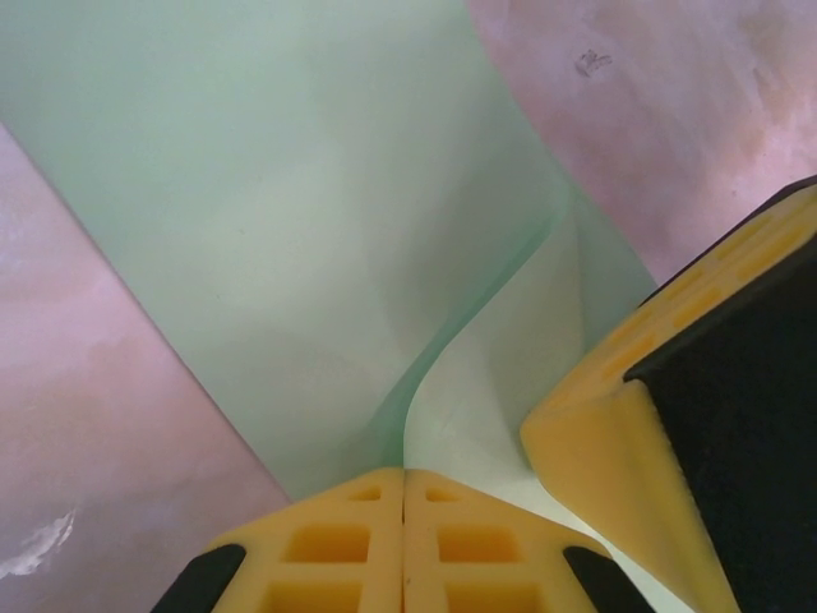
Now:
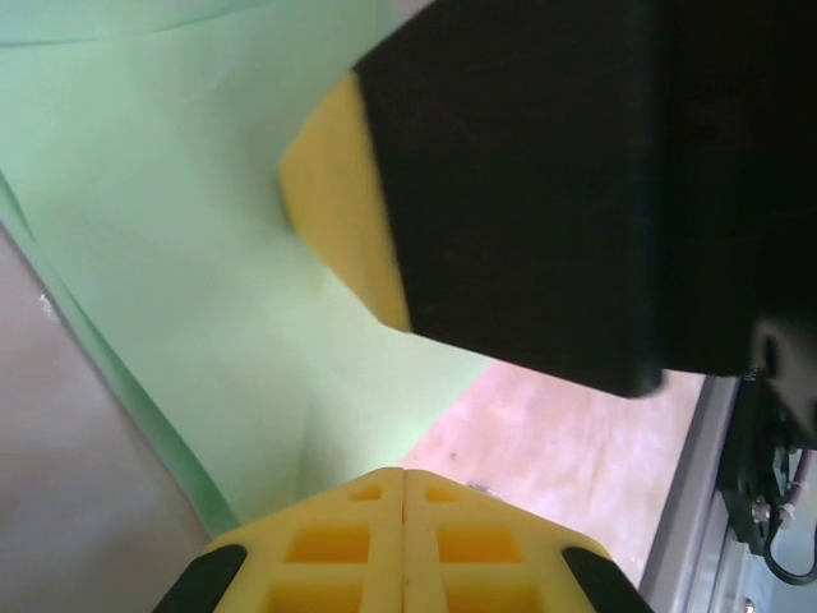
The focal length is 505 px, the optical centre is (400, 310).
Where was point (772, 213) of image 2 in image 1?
out of view
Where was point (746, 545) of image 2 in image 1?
out of view
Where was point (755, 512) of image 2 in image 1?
out of view
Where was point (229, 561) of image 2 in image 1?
on the gripper
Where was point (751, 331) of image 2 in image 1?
moved
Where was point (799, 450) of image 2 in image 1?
out of view
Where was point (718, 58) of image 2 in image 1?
out of view
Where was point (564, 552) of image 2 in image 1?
on the gripper
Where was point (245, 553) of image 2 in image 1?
on the gripper
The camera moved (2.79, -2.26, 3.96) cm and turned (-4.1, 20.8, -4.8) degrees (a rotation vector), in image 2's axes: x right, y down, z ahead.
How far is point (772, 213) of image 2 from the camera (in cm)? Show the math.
Match in image 1: out of view, so can't triangulate
Depth ≈ 4.8 cm
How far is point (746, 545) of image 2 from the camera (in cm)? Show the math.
Match in image 1: out of view, so can't triangulate
Depth ≈ 28.7 cm
